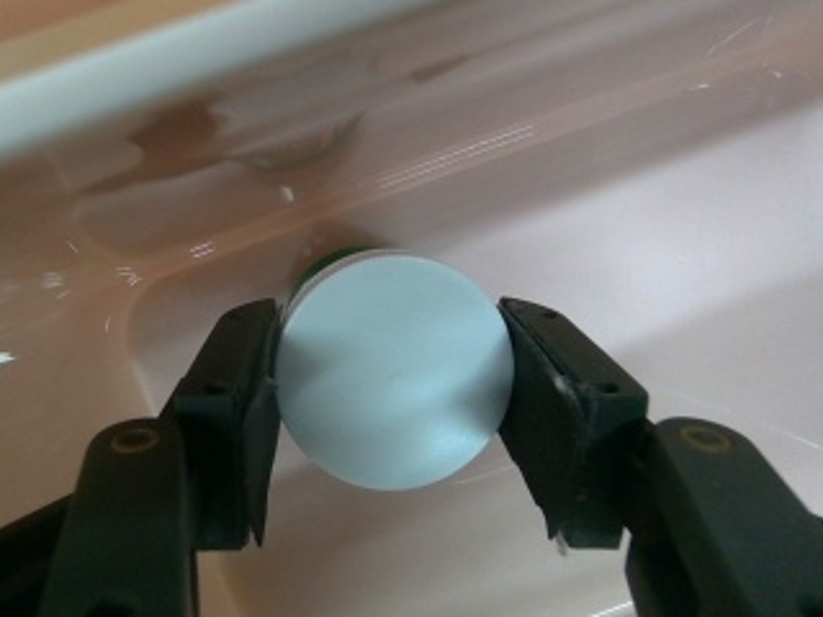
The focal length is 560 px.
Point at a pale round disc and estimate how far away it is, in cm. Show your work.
Position in the image: (392, 350)
Edges: (279, 347), (508, 396)
Size in pixels = √((508 - 279)² + (396 - 347)²) = 234 px
Physical size ≈ 3.8 cm
Distance from the camera = focal length × physical size / size in pixels = 560 × 3.8 / 234 = 9.1 cm
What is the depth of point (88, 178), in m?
0.139
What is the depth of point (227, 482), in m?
0.073
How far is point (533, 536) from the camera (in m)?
0.167
